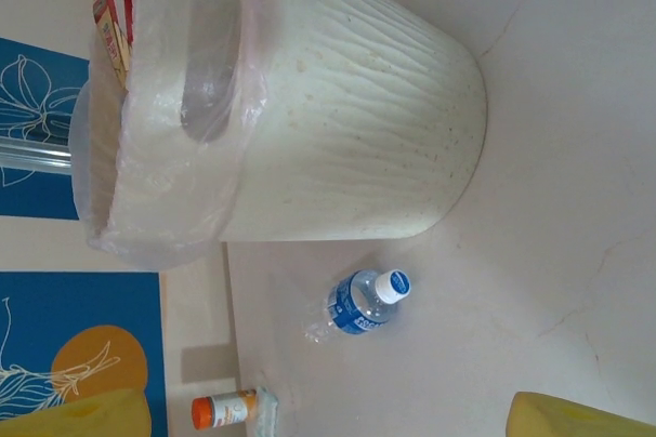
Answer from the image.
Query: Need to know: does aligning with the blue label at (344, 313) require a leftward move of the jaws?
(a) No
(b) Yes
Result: (a) No
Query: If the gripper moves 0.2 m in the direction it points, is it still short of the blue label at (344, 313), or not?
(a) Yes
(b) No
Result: (a) Yes
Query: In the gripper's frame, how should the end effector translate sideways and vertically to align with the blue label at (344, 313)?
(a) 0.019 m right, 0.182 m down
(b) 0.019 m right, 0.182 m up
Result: (a) 0.019 m right, 0.182 m down
